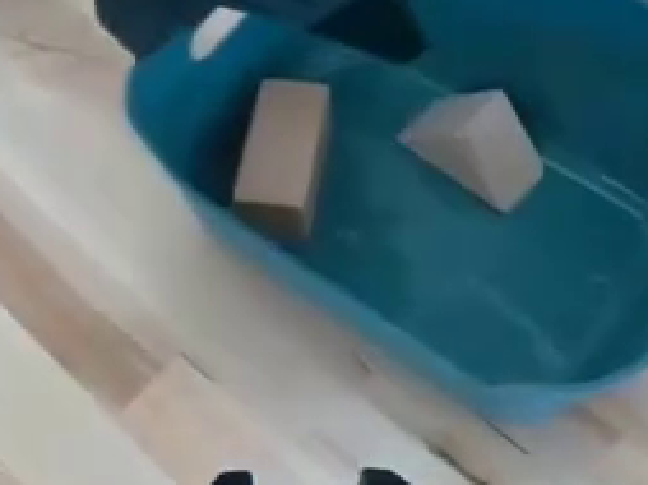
Q1. How wide is the wedge where the fingers would close on it, in millimeters? Number only.
A1. 37

Q2. Checking: how far is the cuboid from my camera right now, in millimeters? Number only.
A2. 338

Q3. how far the cuboid located at (289, 151) from the wedge located at (473, 146)
Report lengths in millimeters. Number only.
A3. 75

Q4. depth of the wedge
Report lengths in millimeters. Number only.
A4. 338

Q5. Whats the length of the wedge
Report lengths in millimeters. Number only.
A5. 55

